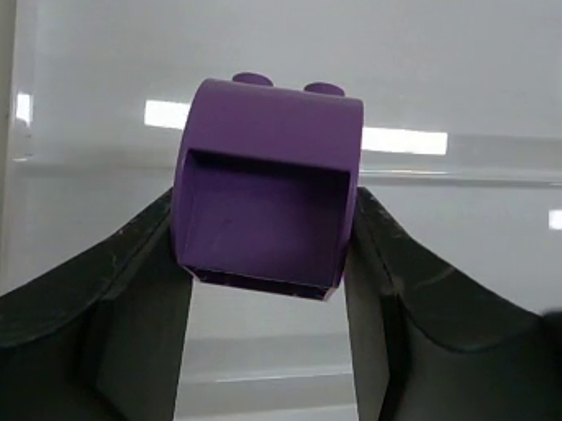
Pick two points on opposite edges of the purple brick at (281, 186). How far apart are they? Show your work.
Physical span ≈ 3.4 cm
Endpoints: (175, 170), (356, 198)
Apparent span = sqrt((356 - 175)^2 + (198 - 170)^2) = 183 px
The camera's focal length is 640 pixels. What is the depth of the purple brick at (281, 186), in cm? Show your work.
Distance from the camera = focal length * physical span / apparent span = 640 * 3.4 / 183 = 11.9 cm
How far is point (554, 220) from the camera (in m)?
0.282
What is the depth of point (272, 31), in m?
0.248
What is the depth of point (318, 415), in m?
0.245
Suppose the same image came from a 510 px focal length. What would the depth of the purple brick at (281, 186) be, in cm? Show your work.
Distance from the camera = focal length * physical span / apparent span = 510 * 3.4 / 183 = 9.5 cm
